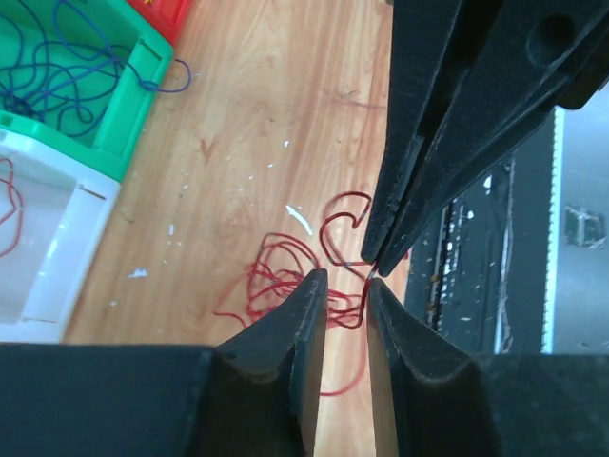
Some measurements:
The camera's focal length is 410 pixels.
[INFO] further back: the surface at (399, 279) or the surface at (321, 299): The surface at (399, 279).
[INFO] the surface at (458, 268) z distance from camera: 39.2 centimetres.
[INFO] depth order the surface at (160, 184) vs the surface at (577, 288) - farther: The surface at (577, 288).
[INFO] the surface at (233, 320) → the surface at (577, 288) length: 35.6 centimetres.
[INFO] camera range to the surface at (359, 131): 40.1 centimetres.
[INFO] the surface at (233, 320) distance from viewpoint: 34.3 centimetres.
[INFO] direct distance the surface at (458, 268)–the surface at (321, 299): 31.1 centimetres.
